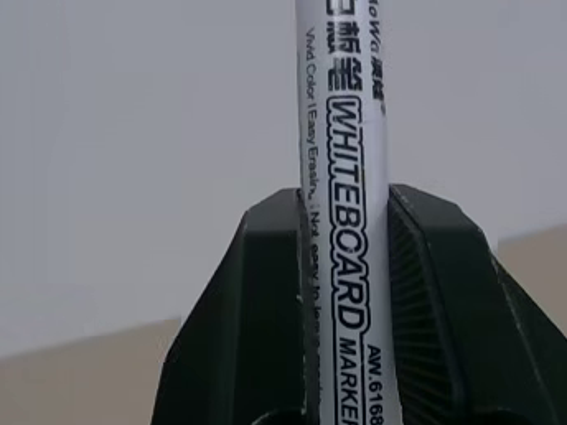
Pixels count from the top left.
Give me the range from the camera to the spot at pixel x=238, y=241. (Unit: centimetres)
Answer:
7.7 cm
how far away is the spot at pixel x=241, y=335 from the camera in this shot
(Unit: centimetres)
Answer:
6.4 cm
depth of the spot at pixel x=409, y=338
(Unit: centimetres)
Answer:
7.7 cm
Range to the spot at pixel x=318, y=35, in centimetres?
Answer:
9.4 cm
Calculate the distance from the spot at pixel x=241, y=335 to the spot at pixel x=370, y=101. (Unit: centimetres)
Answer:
4.2 cm
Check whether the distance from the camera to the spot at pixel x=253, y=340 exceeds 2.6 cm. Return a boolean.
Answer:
true
